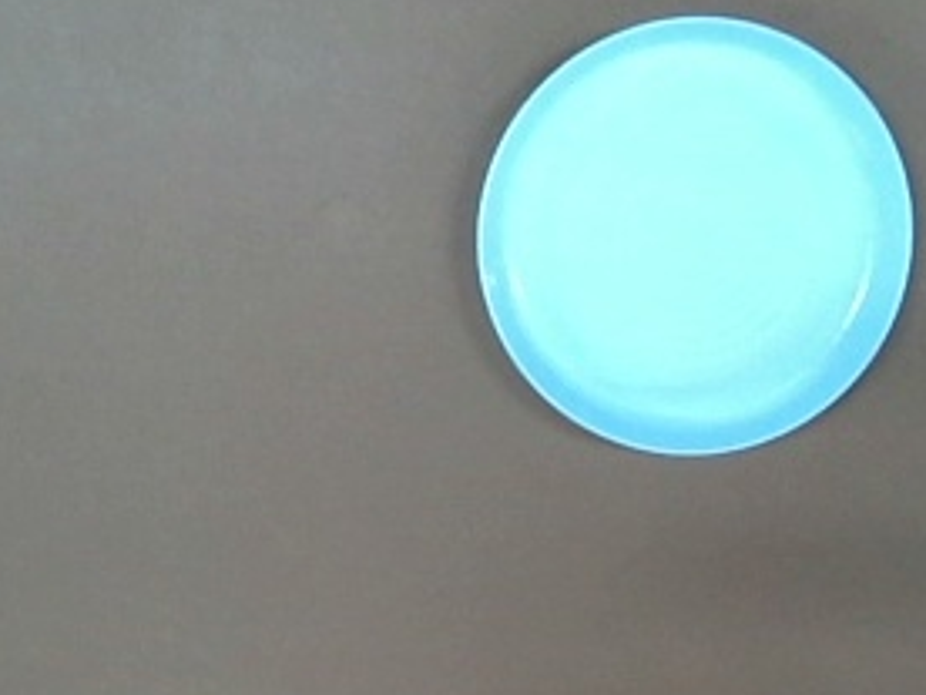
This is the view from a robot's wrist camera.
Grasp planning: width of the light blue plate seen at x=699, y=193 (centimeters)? around 18 centimeters
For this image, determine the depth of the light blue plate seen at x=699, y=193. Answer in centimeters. around 56 centimeters
